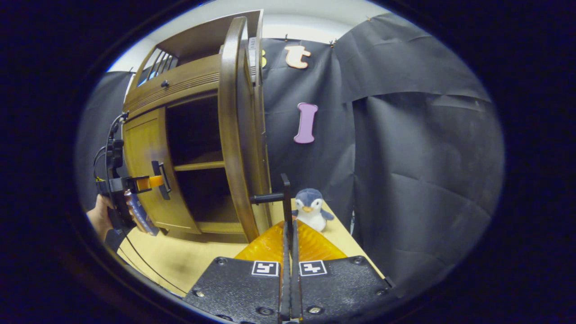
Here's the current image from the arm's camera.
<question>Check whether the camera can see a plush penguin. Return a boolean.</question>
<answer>True</answer>
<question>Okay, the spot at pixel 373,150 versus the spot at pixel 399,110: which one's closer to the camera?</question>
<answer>The spot at pixel 399,110.</answer>
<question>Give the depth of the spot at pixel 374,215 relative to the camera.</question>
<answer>Roughly 0.698m.</answer>
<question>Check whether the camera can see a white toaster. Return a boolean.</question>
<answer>False</answer>
